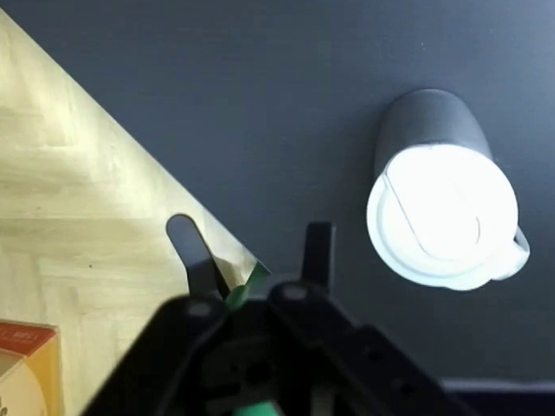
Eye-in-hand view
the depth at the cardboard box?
It's roughly 152.7 cm from the lens.
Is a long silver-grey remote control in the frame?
No
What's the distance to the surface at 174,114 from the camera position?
60.3 cm, roughly.
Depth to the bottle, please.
No bottle in view, so I can't say.
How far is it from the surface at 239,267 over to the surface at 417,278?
Roughly 116.9 cm in a straight line.
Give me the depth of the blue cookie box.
I can't find the blue cookie box in this picture.
